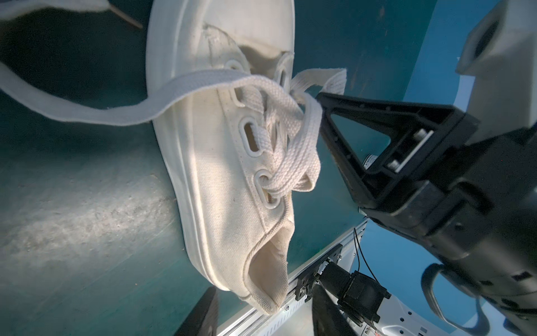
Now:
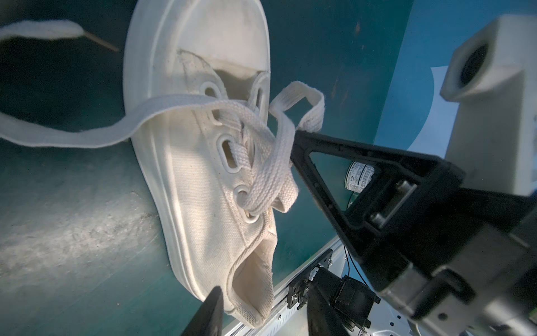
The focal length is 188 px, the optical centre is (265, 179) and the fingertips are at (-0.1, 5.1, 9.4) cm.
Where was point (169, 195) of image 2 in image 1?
[189, 178]
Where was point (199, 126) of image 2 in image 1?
[221, 107]
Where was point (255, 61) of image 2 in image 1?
[280, 40]
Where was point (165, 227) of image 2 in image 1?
[183, 211]
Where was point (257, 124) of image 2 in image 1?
[285, 99]
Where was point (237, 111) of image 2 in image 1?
[265, 86]
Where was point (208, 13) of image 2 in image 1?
out of view
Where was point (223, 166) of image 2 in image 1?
[244, 149]
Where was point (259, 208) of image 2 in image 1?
[283, 193]
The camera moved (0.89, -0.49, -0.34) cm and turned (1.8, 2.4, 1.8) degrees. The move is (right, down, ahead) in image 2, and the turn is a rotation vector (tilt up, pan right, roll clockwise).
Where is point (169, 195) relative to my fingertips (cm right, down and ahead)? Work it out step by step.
Match in image 1: (189, 178)
Lens distortion: small
Without the rotation = (189, 178) rotated by (-1.8, -2.4, -1.8) degrees = (180, 187)
Parallax in x = 180 − 169 = 11 px
Pixels from centre = 180 − 265 = -85 px
Depth = (focal length × move right − pixels from centre × move ahead) ÷ parallax = (188 × 0.89 − (-85) × (-0.34)) ÷ 11 = (167.32 − 28.9) ÷ 11 = 138.42 ÷ 11 = 12.6 cm
Right of the camera = (x − centre x) × depth ÷ focal length = (169 − 265) × 12.6 ÷ 188 = -6.4 cm
Down from the camera = (y − centre y) × depth ÷ focal length = (195 − 179) × 12.6 ÷ 188 = 1.1 cm
From the fingertips = (right, down, depth) − fingertips = (-6.4, 1.1, 12.6) − (-0.1, 5.1, 9.4) = (-6.3, -4.0, 3.2) cm
Between the fingers? no
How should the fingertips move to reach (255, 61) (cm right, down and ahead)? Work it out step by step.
Match in image 1: (280, 40)
Lens distortion: small
Without the rotation = (280, 40) rotated by (-1.8, -2.4, -1.8) degrees = (268, 49)
Parallax in x = 268 − 255 = 13 px
Pixels from centre = 268 − 265 = 3 px
Depth = (focal length × move right − pixels from centre × move ahead) ÷ parallax = (188 × 0.89 − 3 × (-0.34)) ÷ 13 = (167.32 − (-1.02)) ÷ 13 = 168.34 ÷ 13 = 12.9 cm
Right of the camera ≈ -0.7 cm
Down from the camera ≈ -7.6 cm
From the fingertips = (right, down, depth) − fingertips = (-0.7, -7.6, 12.9) − (-0.1, 5.1, 9.4) = (-0.6, -12.7, 3.5) cm
Between the fingers? no
